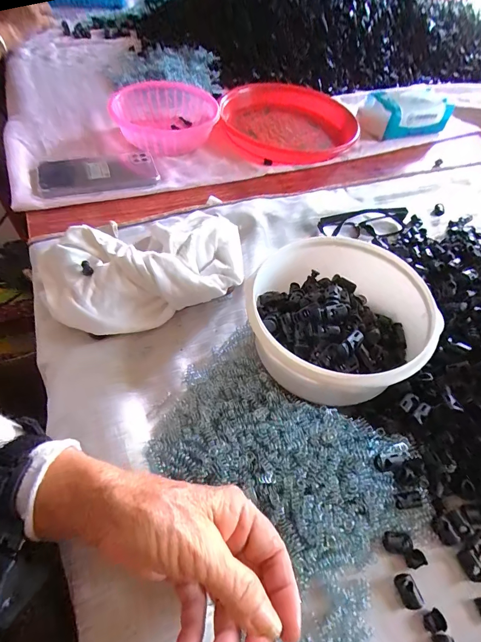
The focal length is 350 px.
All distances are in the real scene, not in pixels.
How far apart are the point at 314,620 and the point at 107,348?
281mm

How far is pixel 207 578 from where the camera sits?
0.18 m

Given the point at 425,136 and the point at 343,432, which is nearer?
the point at 343,432

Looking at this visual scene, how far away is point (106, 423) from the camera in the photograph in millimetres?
302

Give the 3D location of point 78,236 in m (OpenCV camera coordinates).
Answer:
(-0.184, -0.096, 0.399)

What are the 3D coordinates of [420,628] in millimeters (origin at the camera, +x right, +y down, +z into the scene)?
(127, 216, 248)

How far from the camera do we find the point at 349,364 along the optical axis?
29.4 centimetres

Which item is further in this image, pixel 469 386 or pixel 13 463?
pixel 469 386

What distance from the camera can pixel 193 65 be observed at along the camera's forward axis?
968mm

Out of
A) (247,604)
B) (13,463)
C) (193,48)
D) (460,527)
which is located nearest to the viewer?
(247,604)

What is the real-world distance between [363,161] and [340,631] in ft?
2.24

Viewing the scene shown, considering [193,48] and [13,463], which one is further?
[193,48]

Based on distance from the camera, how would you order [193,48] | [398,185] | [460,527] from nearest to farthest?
[460,527] < [398,185] < [193,48]

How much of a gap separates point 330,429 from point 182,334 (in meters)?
0.18

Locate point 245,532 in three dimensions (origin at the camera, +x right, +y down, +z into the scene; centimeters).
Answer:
(0.3, 13.0, 21.7)

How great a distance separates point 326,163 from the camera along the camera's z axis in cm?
64.1

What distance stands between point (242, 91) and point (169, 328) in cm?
66.7

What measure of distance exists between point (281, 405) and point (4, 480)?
0.21 m

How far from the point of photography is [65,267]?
38.1cm

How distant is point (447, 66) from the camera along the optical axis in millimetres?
906

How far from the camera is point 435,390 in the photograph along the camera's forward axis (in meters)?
0.31

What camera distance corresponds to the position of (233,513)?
0.704 feet

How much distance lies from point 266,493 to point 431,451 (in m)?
0.14
